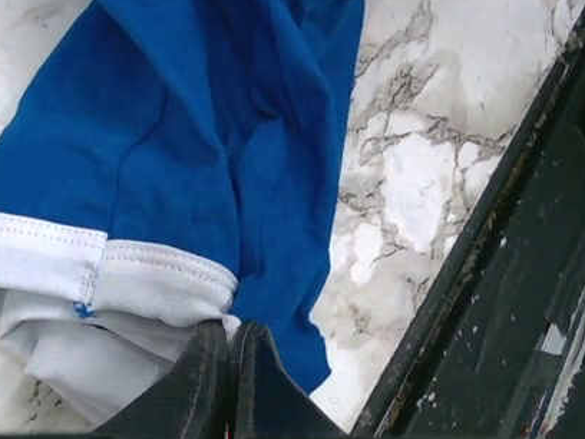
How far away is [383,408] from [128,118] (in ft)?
0.48

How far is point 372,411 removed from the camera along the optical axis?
219 millimetres

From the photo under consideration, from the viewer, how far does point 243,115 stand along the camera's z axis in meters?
0.18

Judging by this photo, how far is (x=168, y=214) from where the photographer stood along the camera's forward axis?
0.15m

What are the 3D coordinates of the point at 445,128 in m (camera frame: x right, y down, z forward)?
(0.072, -0.043, 0.275)

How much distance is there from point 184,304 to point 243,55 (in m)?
0.09

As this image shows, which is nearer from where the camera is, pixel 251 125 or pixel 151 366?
pixel 151 366

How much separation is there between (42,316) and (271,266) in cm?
6.5

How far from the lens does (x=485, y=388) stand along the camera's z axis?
250mm

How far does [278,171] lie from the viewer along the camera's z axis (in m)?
0.18

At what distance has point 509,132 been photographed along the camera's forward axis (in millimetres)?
298

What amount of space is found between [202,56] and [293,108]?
1.26 inches

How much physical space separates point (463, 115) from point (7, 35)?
0.667 feet

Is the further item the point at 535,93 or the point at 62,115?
the point at 535,93

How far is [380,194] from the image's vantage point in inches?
9.69

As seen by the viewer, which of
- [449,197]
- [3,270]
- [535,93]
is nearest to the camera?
[3,270]

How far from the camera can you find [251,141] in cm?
17.7

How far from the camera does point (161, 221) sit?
14.9 cm

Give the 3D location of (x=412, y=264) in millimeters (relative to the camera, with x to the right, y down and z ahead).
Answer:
(51, 20, 245)

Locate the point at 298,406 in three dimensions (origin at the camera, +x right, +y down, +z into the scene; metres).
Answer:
(0.001, 0.029, 0.086)

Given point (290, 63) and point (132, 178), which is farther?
point (290, 63)

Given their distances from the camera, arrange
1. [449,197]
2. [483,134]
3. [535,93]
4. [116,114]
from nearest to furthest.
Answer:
[116,114] → [449,197] → [483,134] → [535,93]

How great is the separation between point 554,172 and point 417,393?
0.493 ft
